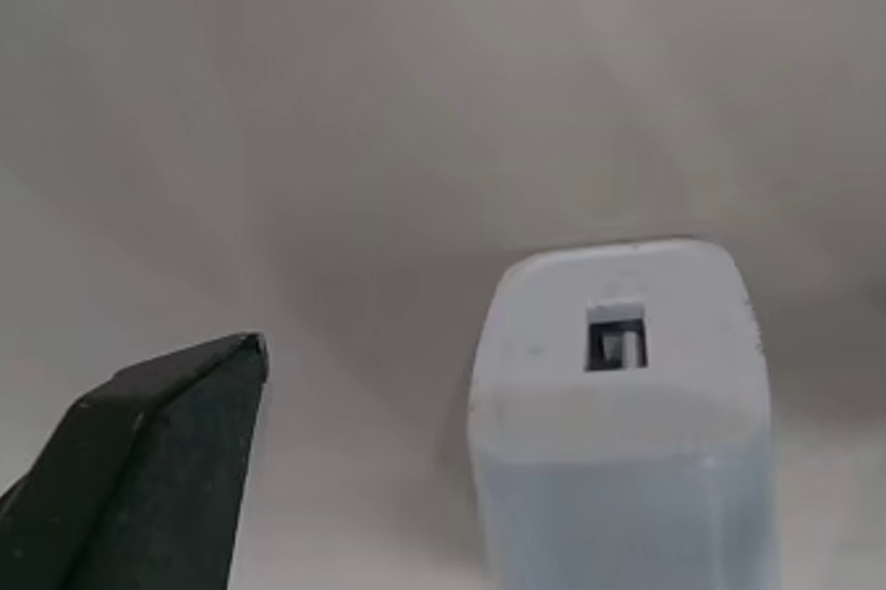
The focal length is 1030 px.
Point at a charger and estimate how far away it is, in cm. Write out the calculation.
Pixel: (631, 578)
Endpoints: (496, 579), (775, 566)
Apparent size = √((775 − 496)² + (579 − 566)²) = 279 px
True size ≈ 2.4 cm
Distance = focal length × true size ÷ apparent size = 1030 × 2.4 ÷ 279 = 8.9 cm
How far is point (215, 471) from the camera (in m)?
0.086
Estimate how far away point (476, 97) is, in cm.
9.7
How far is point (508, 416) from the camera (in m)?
0.087
